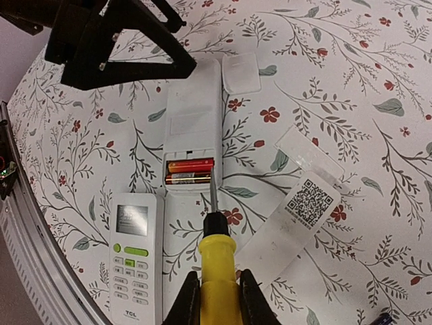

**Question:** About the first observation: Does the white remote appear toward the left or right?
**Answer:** left

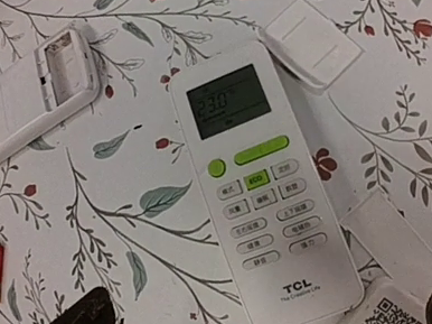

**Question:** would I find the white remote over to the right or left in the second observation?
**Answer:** right

